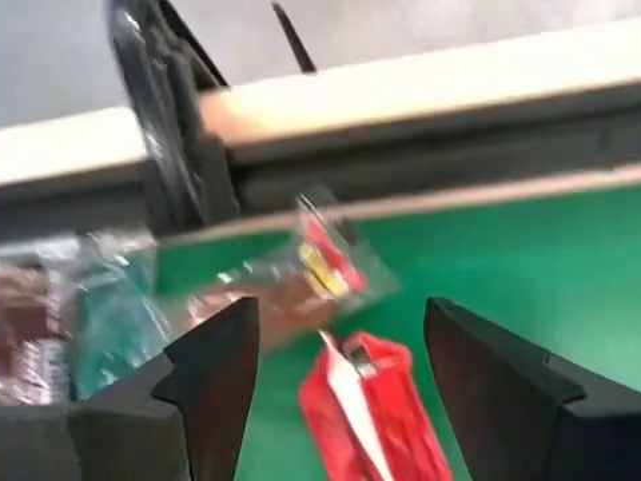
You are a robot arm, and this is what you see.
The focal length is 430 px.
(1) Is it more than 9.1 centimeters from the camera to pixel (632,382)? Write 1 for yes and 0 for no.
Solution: 1
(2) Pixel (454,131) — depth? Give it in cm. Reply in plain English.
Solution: In camera coordinates, pixel (454,131) has a depth of 12.2 centimeters.
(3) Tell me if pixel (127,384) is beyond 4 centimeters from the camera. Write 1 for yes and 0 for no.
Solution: 1
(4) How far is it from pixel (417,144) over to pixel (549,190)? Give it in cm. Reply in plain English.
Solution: The estimated distance from pixel (549,190) to pixel (417,144) is 4.4 centimeters.
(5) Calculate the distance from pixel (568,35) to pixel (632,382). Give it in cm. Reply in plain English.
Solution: Measured point to point, pixel (568,35) and pixel (632,382) are 10.1 centimeters apart.
